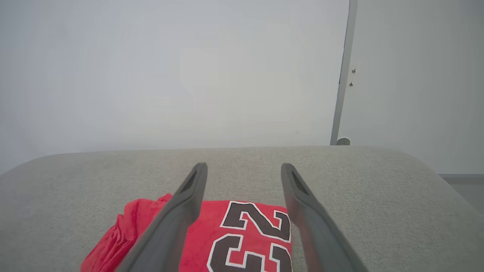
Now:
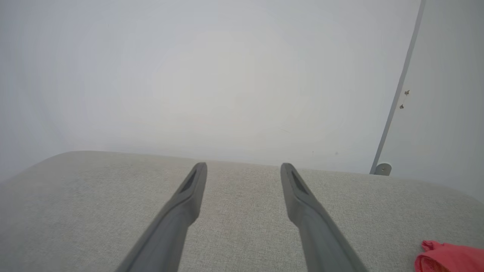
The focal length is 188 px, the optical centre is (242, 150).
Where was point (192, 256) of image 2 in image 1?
hidden
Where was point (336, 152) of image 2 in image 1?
[298, 131]
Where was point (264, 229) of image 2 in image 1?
[223, 195]
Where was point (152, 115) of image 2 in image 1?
[121, 110]
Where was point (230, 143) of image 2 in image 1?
[202, 131]
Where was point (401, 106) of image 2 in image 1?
[351, 84]
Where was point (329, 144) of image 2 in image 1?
[291, 124]
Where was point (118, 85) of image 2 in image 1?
[84, 83]
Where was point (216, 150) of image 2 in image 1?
[189, 140]
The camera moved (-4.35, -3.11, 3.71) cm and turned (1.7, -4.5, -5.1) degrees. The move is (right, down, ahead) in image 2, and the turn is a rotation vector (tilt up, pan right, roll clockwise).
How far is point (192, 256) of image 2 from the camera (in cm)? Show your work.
Same point in image 1: hidden, so can't triangulate
Estimated depth ≈ 23.3 cm
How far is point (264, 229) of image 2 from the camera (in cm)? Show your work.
Same point in image 1: (223, 195)
Lens distortion: small
With the camera's turn undone = (223, 195) rotated by (-1.7, 4.5, 5.1) degrees = (234, 199)
Parallax in x = 234 − 264 = -30 px
Pixels from centre = 234 − 242 = -8 px
Depth = (focal length × move right − pixels from centre × move ahead) ÷ parallax = (188 × (-4.35) − (-8) × 3.71) ÷ (-30) = (-817.8 − (-29.68)) ÷ (-30) = -788.12 ÷ (-30) = 26.3 cm
